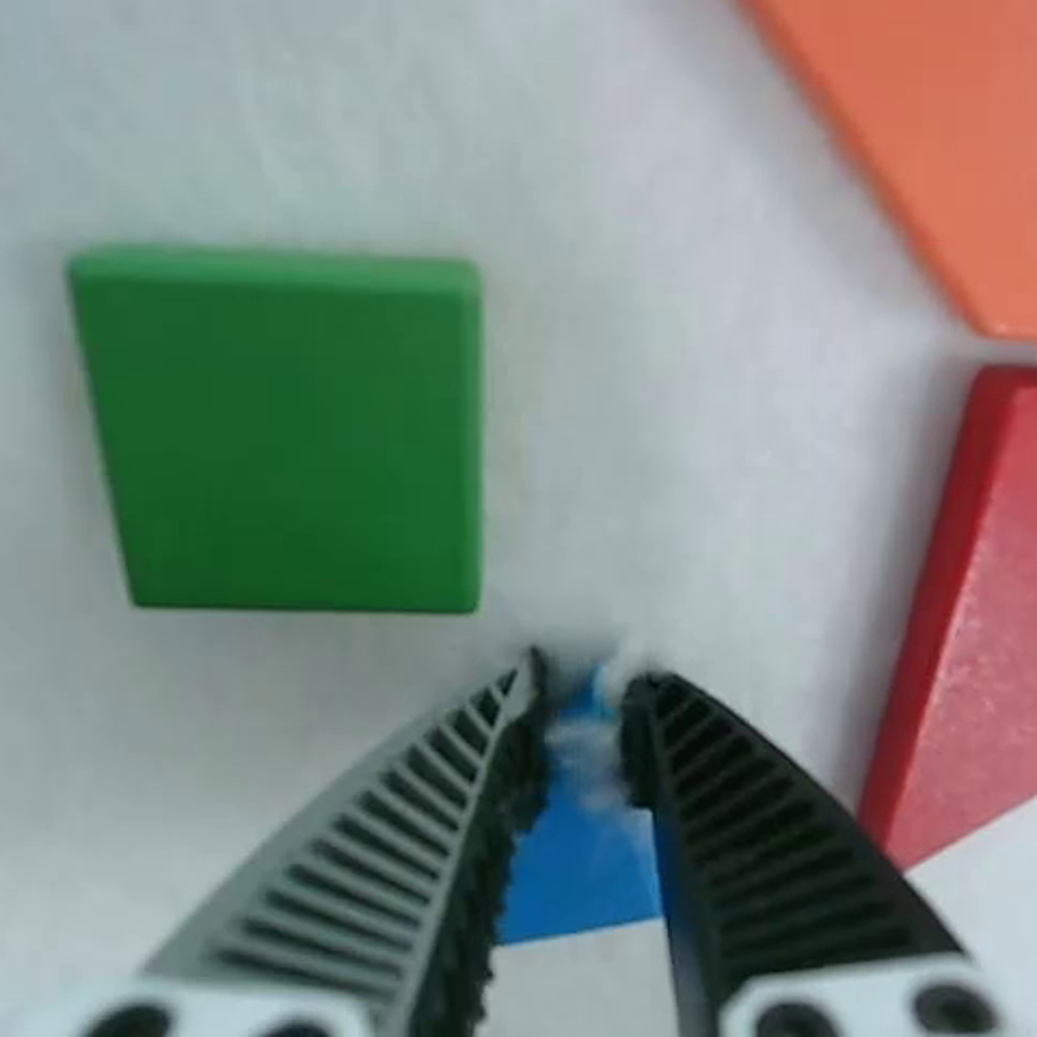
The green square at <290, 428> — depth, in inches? about 3.9 inches
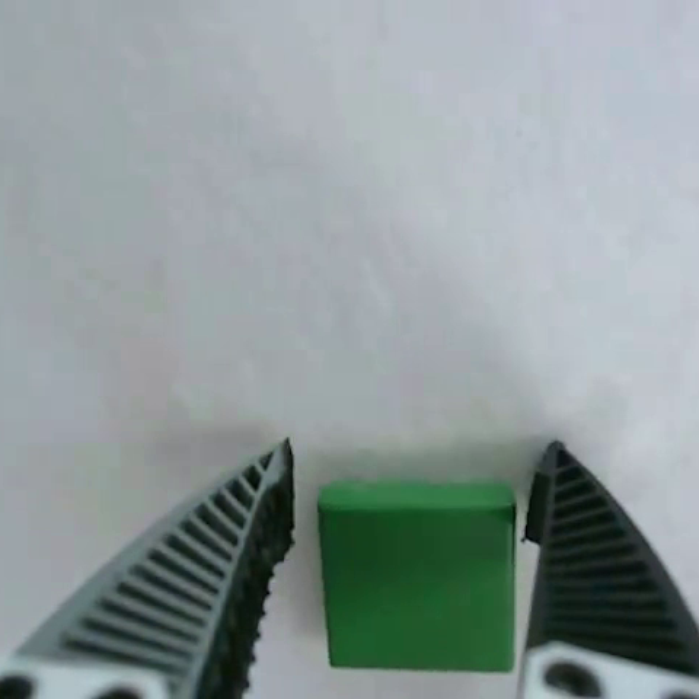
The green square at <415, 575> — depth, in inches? about 4.7 inches
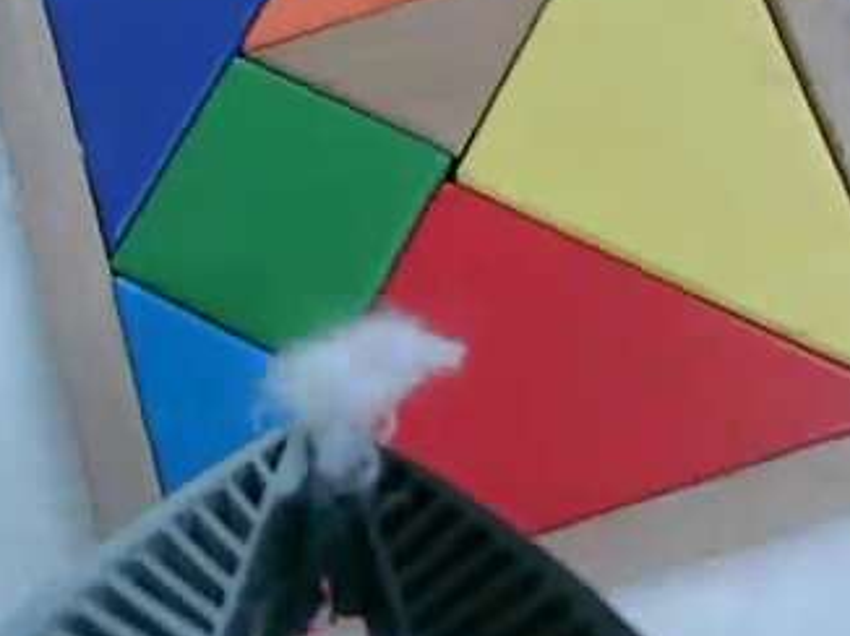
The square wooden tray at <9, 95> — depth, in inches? about 7.0 inches
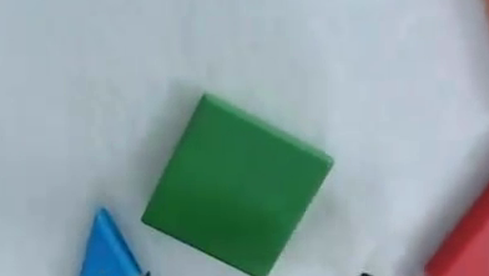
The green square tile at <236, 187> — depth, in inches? about 5.4 inches
